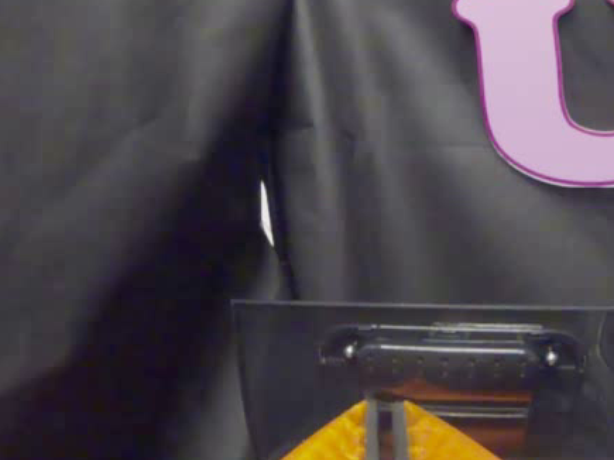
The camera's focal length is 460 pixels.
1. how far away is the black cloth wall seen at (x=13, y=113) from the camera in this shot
Relative to the camera, the black cloth wall seen at (x=13, y=113) sits at a depth of 28.0 cm.
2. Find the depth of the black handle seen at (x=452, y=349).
Along the camera's viewing axis, the black handle seen at (x=452, y=349) is 28.7 cm out.
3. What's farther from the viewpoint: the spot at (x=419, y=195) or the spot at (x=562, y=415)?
In terms of distance to the camera, between the spot at (x=419, y=195) and the spot at (x=562, y=415) the larger belongs to the spot at (x=419, y=195).
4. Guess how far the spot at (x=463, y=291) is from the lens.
The estimated depth of the spot at (x=463, y=291) from the camera is 56.3 cm.
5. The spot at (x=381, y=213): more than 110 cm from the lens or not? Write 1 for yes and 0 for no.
0
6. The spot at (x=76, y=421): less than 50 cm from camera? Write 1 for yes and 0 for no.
1
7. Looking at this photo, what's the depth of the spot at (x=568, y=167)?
In camera coordinates, the spot at (x=568, y=167) has a depth of 48.6 cm.
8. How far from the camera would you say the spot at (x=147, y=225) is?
The range from the camera to the spot at (x=147, y=225) is 39.4 cm.
